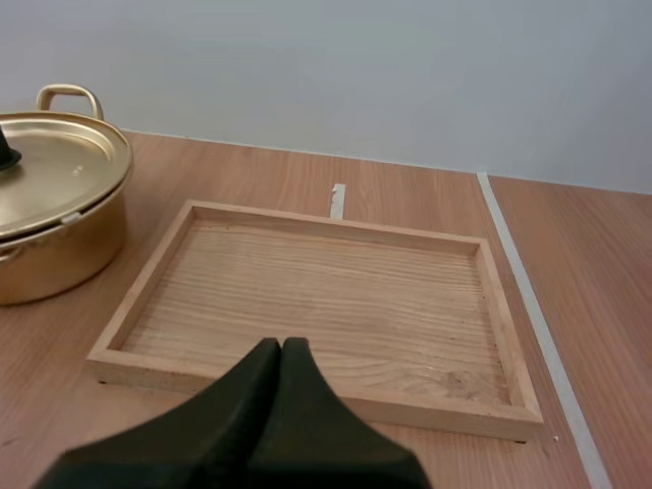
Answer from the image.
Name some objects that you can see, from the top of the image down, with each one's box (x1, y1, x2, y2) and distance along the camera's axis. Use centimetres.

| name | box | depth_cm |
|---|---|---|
| gold metal pot | [0, 85, 132, 305] | 27.0 |
| wooden tray | [89, 202, 542, 441] | 28.0 |

